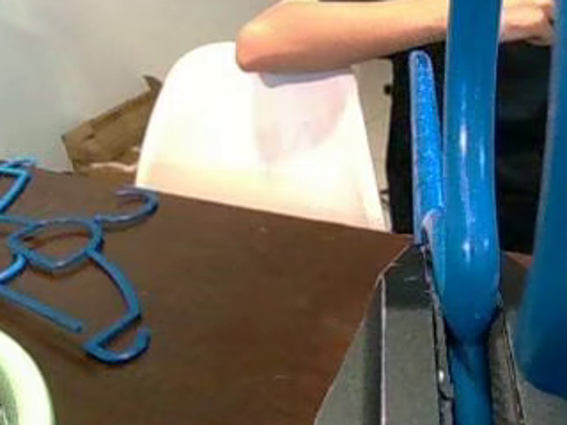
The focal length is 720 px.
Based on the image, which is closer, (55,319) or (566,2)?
(566,2)

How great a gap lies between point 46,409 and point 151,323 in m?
0.20

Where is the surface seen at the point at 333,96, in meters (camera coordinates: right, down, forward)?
(0.056, -0.129, 0.796)

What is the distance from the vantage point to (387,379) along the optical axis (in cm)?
7.5

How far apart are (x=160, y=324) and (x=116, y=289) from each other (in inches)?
2.67

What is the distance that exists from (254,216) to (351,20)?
0.808 ft

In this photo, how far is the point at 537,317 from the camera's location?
2.45 inches

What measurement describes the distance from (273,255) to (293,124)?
25.8cm

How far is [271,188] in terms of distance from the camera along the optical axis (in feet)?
2.69

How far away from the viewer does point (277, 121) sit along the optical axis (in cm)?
82.5

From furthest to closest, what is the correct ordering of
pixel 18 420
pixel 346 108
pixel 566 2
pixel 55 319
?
pixel 346 108
pixel 55 319
pixel 18 420
pixel 566 2

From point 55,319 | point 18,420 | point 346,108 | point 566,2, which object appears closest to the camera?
point 566,2

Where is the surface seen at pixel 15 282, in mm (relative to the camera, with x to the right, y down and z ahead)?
(-213, 55, 625)

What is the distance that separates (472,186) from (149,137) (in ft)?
2.73

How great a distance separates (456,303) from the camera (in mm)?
84

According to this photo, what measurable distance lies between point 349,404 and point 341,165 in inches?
28.28

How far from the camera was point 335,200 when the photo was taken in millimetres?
788

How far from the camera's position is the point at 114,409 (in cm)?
47.2

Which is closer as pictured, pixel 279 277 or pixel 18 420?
pixel 18 420

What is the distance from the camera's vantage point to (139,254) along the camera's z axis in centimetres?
63.3

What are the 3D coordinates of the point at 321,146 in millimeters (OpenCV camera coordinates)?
(43, -74, 799)

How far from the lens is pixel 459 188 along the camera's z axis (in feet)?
0.30

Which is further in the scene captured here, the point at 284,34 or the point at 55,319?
the point at 284,34
